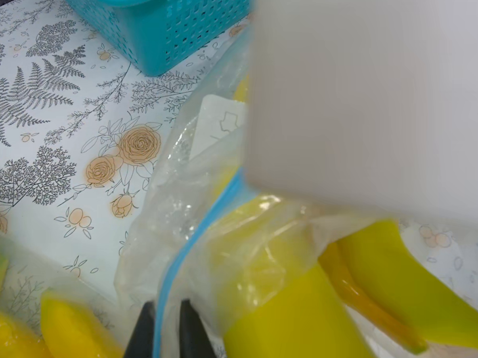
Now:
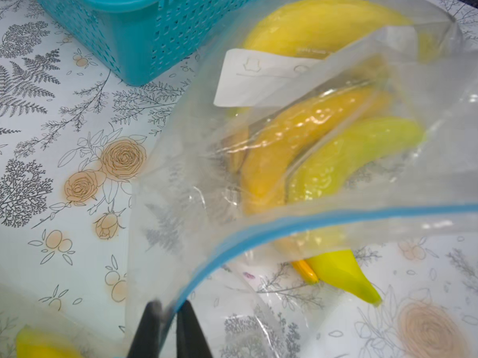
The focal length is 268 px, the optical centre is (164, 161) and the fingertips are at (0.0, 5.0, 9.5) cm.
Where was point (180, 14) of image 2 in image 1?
[192, 3]
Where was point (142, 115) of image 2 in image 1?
[158, 103]
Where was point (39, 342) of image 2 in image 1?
[60, 300]
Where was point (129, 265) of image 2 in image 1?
[140, 241]
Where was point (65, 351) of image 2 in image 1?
[82, 311]
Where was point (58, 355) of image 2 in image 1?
[76, 314]
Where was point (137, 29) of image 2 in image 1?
[149, 21]
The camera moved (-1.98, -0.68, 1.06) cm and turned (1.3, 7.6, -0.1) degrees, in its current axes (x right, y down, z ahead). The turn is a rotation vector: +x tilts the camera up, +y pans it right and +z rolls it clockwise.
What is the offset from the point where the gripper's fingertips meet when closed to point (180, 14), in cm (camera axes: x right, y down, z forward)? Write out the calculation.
Same point in image 1: (192, 3)
Lens distortion: small
Corrected for the turn = (192, 3) rotated by (-1.3, -7.6, 0.1) degrees = (156, 12)
Shift in x = 156 - 180 = -24 px
Pixels from centre = 156 - 164 = -8 px
Depth = (focal length * move right - pixels from centre * move ahead) / shift = (268 * (-1.98) - (-8) * 1.06) / (-24) = (-530.64 - (-8.48)) / (-24) = -522.16 / (-24) = 21.8 cm
Right of the camera: about 1.4 cm
Down from the camera: about -11.2 cm
Offset = (right, down, depth) - fingertips = (1.4, -11.2, 21.8) - (0.0, 5.0, 9.5) = (1.4, -16.2, 12.3) cm
Between the fingers? no
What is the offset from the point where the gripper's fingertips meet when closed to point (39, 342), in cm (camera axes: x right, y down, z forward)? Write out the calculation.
Same point in image 1: (60, 300)
Lens distortion: small
Corrected for the turn = (60, 300) rotated by (-1.3, -7.6, 0.1) degrees = (15, 317)
Shift in y = 317 - 342 = -25 px
Pixels from centre = 317 - 161 = 156 px
Depth = (focal length * move down - pixels from centre * move ahead) / shift = (268 * (-0.68) - 156 * 1.06) / (-25) = (-182.24 - 165.36) / (-25) = -347.6 / (-25) = 13.9 cm
Right of the camera: about -6.5 cm
Down from the camera: about 8.8 cm
Offset = (right, down, depth) - fingertips = (-6.5, 8.8, 13.9) - (0.0, 5.0, 9.5) = (-6.5, 3.8, 4.4) cm
Between the fingers? no
